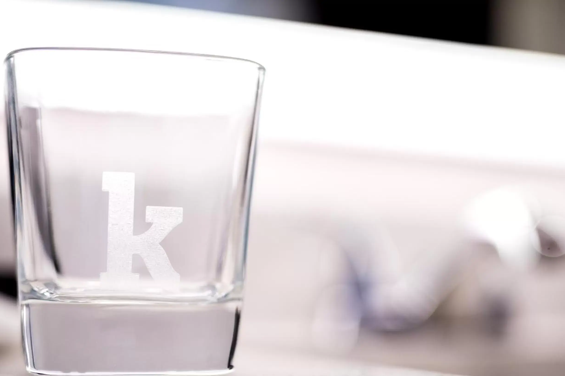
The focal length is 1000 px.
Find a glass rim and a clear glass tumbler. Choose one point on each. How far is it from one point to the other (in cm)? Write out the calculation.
Glass rim: at (124, 50), depth ≈ 30.5 cm
Clear glass tumbler: at (129, 206), depth ≈ 31.0 cm
Difference in the image plane ≈ 4.7 cm
Depth difference = 31.0 - 30.5 = 0.5 cm
Straight-line distance = √(difference in the image plane² + depth difference²) = √(4.7² + 0.5²) = 4.7 cm
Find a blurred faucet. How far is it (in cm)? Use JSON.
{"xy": [448, 267], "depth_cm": 47.1}
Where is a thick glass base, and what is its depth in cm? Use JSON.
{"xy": [129, 337], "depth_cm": 30.4}
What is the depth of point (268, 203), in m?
0.461
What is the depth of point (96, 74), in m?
0.308
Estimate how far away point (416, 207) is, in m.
0.484
